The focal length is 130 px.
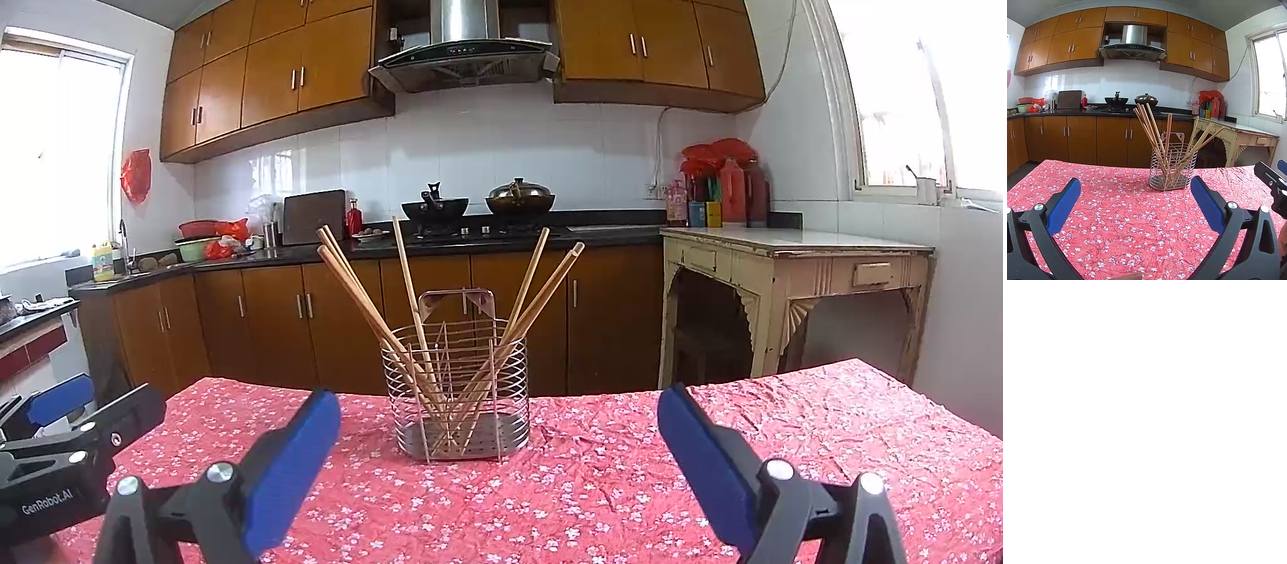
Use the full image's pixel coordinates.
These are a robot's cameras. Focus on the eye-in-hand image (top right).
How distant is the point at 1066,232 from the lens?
184 mm

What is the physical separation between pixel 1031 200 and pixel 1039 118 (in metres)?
1.552

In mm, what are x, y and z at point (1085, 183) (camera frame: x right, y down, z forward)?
(-192, 138, 369)

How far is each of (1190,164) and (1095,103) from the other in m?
1.850

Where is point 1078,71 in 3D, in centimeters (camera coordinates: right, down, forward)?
(-106.8, -109.3, 169.9)

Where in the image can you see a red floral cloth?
[1115, 215]

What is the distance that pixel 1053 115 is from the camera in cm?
129.9

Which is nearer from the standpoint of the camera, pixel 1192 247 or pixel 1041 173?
pixel 1192 247

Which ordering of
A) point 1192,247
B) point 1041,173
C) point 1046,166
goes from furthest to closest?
point 1046,166 > point 1041,173 > point 1192,247

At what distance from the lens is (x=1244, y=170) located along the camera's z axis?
556mm

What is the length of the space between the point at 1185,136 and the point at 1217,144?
0.504m

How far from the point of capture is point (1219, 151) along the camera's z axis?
140.0 centimetres

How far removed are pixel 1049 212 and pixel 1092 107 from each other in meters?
1.940

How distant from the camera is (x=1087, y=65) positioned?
1635mm

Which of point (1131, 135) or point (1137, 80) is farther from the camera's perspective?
point (1137, 80)

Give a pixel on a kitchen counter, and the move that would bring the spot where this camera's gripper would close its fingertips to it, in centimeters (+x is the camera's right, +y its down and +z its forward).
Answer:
(1093, 112), offset (-59.9, -35.6, 129.2)

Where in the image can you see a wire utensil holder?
(1172,171)

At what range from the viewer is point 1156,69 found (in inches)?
73.95

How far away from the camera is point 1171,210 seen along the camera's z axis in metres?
0.306

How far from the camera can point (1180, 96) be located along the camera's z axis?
2.039 m
